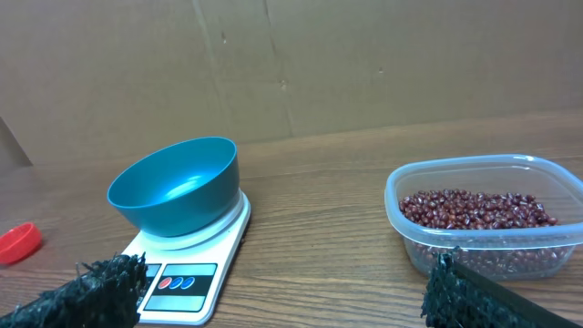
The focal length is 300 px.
**If this photo were rotated 180 degrees, would the white scale at (189, 260) end up left of centre? Return JSON.**
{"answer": "no"}

**Suppose the image were accidentally flipped top-to-bottom. On which side of centre would the white scale at (189, 260) then be, right or left? Return JSON.**
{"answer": "left"}

